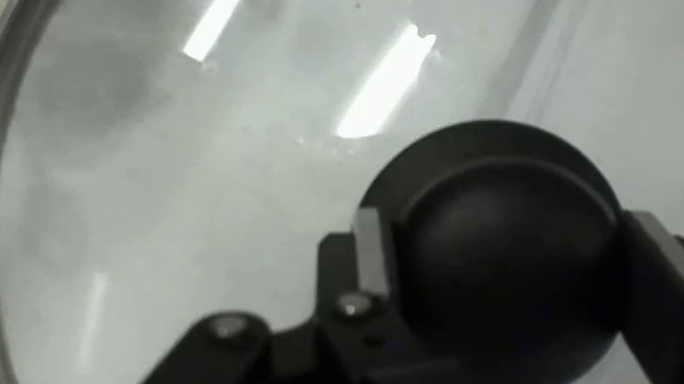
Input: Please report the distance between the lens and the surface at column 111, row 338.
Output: 21.4 cm
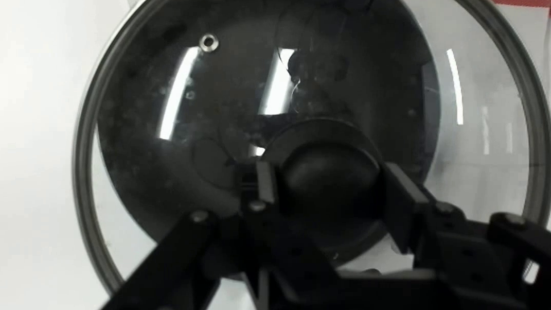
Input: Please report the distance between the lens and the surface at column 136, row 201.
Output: 21.0 cm
